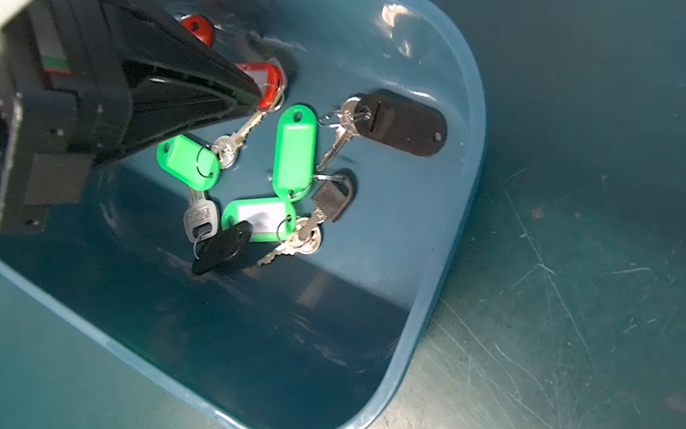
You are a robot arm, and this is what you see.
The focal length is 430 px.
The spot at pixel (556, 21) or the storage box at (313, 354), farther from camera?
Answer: storage box at (313, 354)
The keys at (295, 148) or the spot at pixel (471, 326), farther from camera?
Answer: keys at (295, 148)
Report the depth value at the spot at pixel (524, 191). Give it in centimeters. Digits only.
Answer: 18.9
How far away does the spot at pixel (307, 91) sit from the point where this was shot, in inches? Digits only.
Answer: 9.6
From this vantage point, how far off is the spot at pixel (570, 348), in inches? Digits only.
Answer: 6.8
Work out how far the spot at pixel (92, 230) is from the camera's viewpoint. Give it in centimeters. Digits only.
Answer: 27.9
